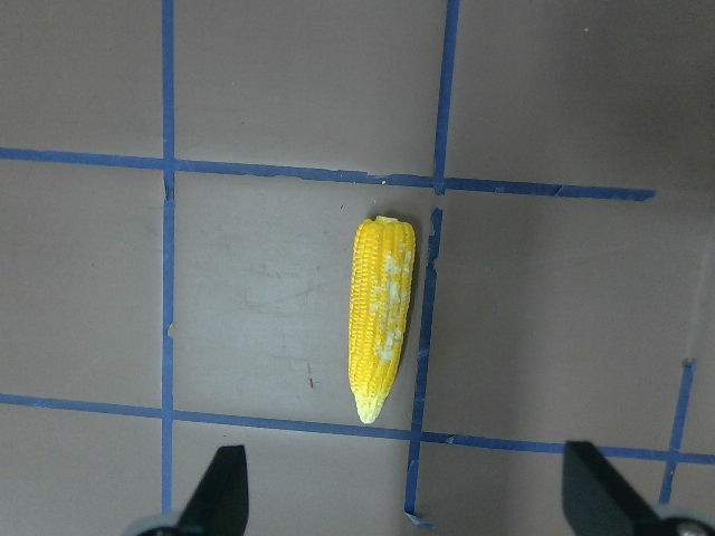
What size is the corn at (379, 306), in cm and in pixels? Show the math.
Physical span ≈ 18.5 cm
Edges: (369, 423), (387, 218)
Span in pixels = √((387 - 369)² + (423 - 218)²) = 206 px
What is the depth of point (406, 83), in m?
0.442
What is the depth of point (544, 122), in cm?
44.2
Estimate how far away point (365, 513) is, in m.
0.516
